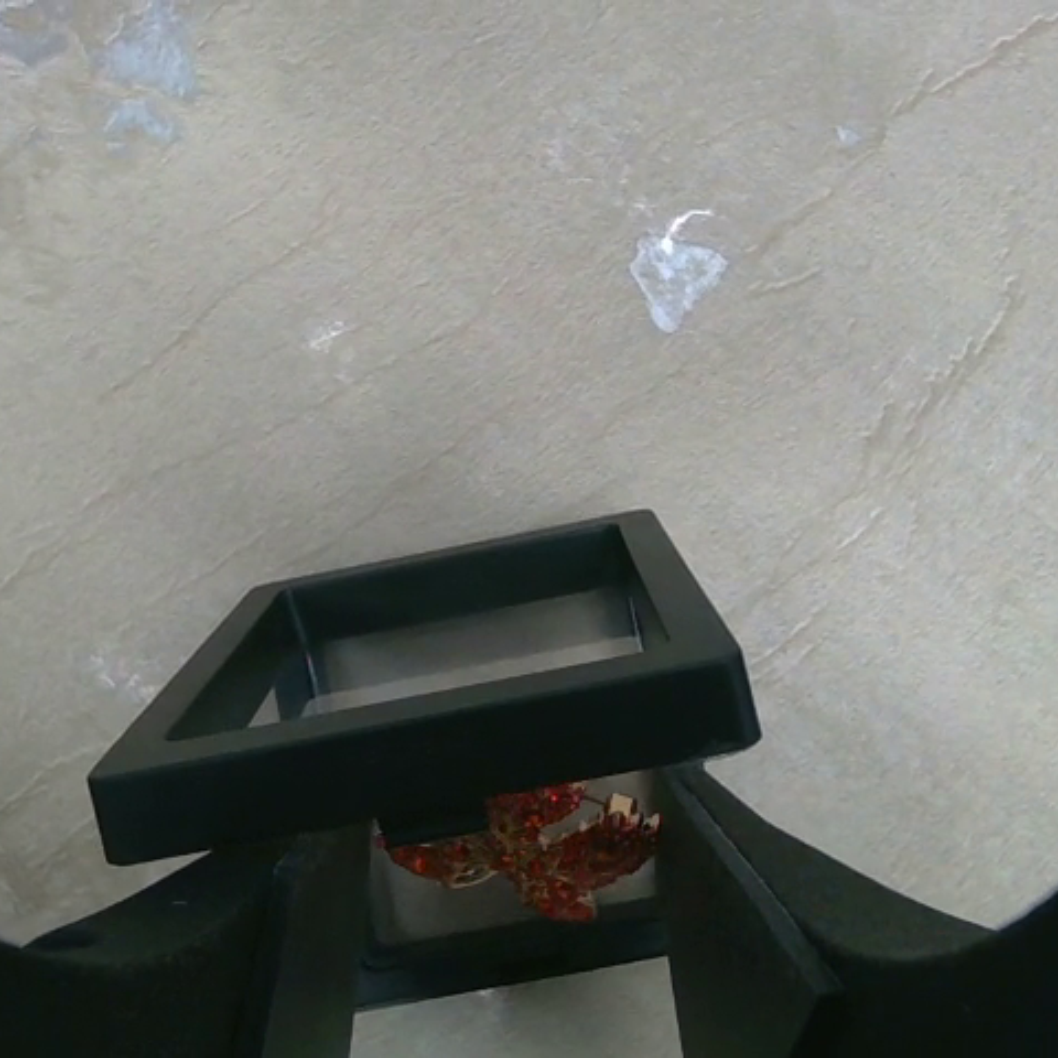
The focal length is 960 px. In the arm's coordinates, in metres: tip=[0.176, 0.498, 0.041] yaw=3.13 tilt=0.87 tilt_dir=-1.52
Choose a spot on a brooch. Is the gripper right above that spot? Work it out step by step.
Brooch: pixel (532, 843)
Where the gripper would land: (515, 776)
Gap right in the picture ~ 0.002 m
Gap up in the picture ~ -0.009 m
Picture right, in the arm's axes = (cos(yaw), sin(yaw)) = (cos(3.13), sin(3.13)) = (-1.000, 0.012)
Picture up, in the arm's axes = (-sin(yaw), cos(yaw)) = (-0.012, -1.000)
Move = gap right * picture right + gap up * picture up = 0.002 * (-1.000, 0.012) + (-0.009) * (-0.012, -1.000) = (-0.002, 0.009) m
Target = tip + move = (0.176, 0.498) + (-0.002, 0.009) = (0.174, 0.507) m
Length of the move = sqrt((-0.002)**2 + 0.009**2) = 0.009 m
Lined up (within 0.02 m)? 0.009 < 0.02, so yes
